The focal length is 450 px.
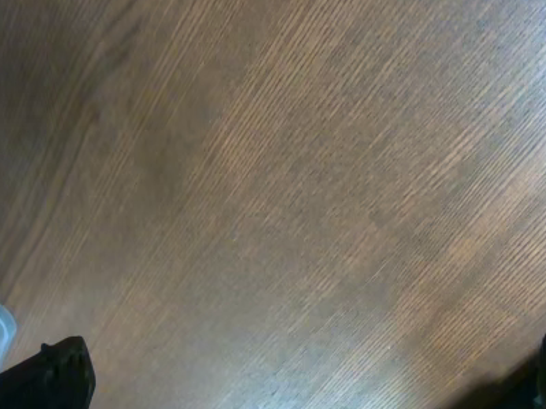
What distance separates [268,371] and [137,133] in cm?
19.0

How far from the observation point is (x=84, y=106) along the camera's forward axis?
0.934 ft

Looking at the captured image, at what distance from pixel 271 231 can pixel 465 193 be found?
121mm

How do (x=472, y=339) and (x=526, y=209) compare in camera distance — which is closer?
(x=526, y=209)

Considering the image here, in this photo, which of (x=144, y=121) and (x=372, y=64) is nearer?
(x=372, y=64)

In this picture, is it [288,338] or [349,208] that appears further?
[288,338]

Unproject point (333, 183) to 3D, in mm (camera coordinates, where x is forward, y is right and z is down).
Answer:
(266, 37, -12)

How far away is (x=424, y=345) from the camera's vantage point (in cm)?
29.0

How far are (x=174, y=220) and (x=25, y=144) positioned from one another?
0.366 ft

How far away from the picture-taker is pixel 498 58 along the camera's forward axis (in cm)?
22.1

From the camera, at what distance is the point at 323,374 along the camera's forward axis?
0.317 metres

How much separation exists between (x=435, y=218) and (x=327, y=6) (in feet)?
0.442

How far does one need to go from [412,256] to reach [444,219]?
0.031 m

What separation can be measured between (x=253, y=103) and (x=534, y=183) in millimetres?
166

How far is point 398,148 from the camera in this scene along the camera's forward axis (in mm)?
249

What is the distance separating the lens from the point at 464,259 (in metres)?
0.263

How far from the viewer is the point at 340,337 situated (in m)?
0.303

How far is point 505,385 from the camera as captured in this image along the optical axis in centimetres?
28.7

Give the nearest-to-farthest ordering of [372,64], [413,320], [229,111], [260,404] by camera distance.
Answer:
[372,64], [229,111], [413,320], [260,404]

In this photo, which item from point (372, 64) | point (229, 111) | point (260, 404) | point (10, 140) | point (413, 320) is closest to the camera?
point (372, 64)

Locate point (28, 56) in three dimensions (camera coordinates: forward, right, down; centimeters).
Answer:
(28.2, -15.0, -9.1)

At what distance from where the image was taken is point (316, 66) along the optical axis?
0.800 feet

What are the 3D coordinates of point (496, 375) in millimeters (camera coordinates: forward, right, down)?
(286, 149, 114)
